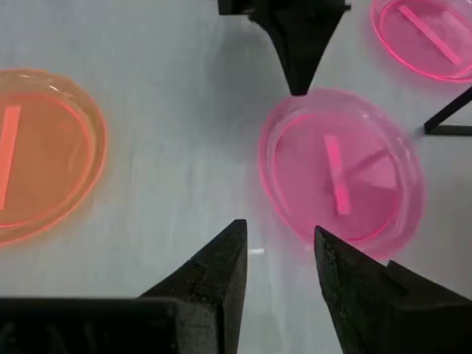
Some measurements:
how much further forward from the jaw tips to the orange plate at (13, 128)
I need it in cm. 17.9 cm forward.
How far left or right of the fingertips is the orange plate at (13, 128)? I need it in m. 0.210 m left, more or less.
